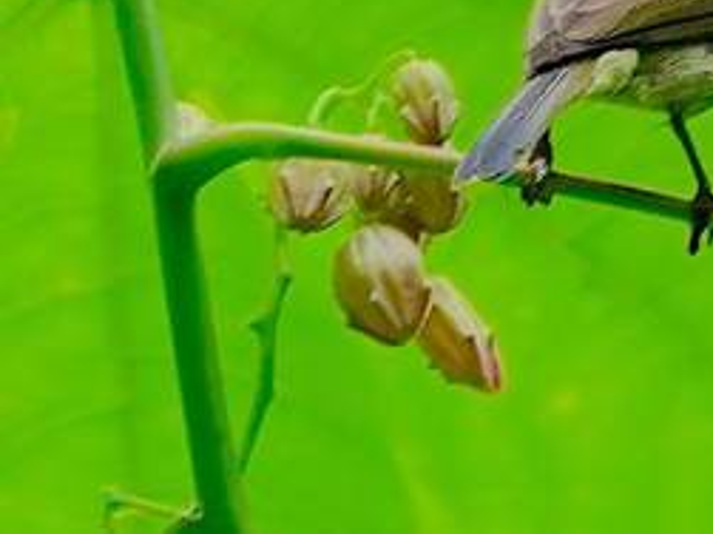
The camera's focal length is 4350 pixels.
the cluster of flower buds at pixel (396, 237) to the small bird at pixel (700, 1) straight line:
96 mm
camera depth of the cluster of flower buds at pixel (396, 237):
685 mm
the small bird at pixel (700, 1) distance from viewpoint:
759 mm
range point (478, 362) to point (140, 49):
73 mm
